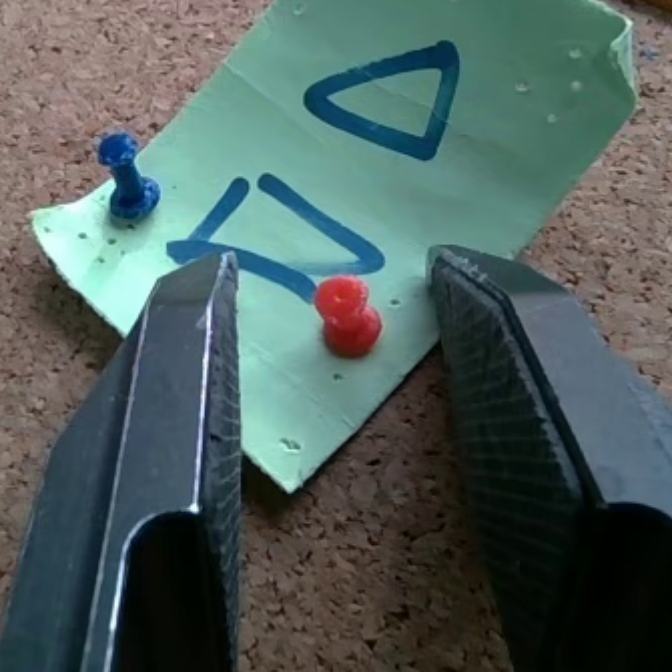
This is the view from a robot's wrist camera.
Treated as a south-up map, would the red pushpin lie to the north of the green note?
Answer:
yes
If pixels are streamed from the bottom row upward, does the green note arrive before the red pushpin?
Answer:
no
